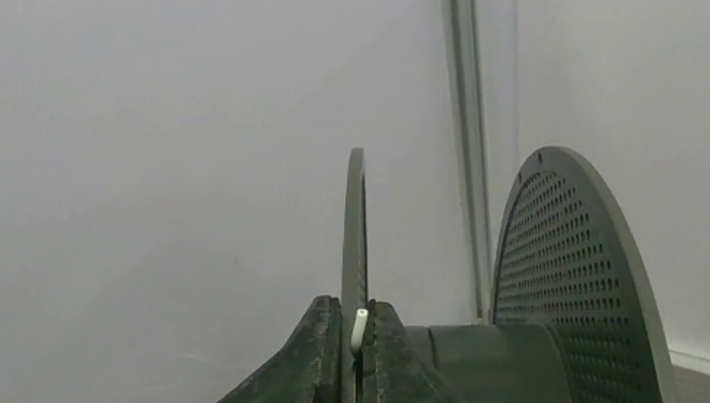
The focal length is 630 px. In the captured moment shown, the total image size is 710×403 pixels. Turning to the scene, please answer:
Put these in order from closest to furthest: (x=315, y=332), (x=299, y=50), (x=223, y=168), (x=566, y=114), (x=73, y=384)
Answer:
(x=315, y=332), (x=73, y=384), (x=223, y=168), (x=299, y=50), (x=566, y=114)

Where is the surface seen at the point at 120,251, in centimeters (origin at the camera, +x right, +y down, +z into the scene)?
(-14.0, 3.0, 37.6)

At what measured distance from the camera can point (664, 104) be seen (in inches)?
25.77

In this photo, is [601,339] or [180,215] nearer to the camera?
[601,339]

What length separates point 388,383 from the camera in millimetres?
88

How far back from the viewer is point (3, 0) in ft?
0.980

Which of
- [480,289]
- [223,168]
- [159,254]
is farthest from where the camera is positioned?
[480,289]

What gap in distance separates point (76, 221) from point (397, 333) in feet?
0.941

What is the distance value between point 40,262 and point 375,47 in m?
0.345

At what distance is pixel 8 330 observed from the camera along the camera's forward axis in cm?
32.7

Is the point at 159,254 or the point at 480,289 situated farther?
the point at 480,289

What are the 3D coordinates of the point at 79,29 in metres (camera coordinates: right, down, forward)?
(-0.144, -0.089, 0.333)

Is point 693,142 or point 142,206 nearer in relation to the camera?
point 142,206

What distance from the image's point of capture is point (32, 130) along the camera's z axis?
32.1 cm

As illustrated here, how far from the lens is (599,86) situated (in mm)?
679

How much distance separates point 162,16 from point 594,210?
298 mm

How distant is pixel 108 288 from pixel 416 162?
39.5 cm

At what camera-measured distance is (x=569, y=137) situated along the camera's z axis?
2.405 ft

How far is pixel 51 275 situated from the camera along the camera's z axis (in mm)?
342

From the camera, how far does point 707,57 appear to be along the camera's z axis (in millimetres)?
605

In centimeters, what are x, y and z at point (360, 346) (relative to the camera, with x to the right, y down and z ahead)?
(0.1, 2.5, 10.5)

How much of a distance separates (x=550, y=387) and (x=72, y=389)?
0.983 feet

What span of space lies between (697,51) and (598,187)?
1.778 feet
